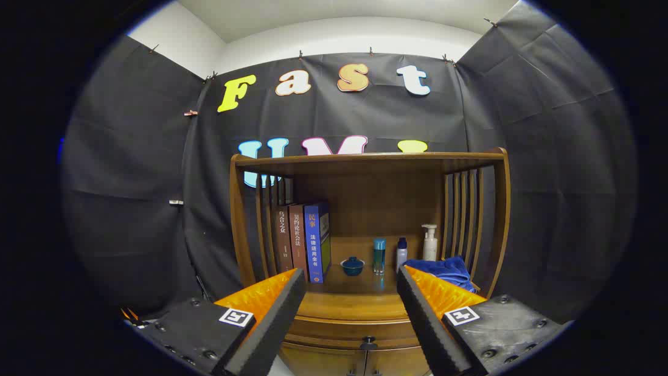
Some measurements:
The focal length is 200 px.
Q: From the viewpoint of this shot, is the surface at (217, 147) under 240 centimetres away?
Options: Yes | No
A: Yes
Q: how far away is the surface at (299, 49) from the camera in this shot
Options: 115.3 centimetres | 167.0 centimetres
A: 115.3 centimetres
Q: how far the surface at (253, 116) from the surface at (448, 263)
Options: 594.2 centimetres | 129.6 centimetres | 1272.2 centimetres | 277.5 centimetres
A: 129.6 centimetres
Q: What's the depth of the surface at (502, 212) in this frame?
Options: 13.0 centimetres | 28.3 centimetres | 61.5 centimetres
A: 28.3 centimetres
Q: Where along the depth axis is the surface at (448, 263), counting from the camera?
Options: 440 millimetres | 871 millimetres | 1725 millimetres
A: 440 millimetres
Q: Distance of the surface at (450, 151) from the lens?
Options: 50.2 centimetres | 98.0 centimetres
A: 98.0 centimetres
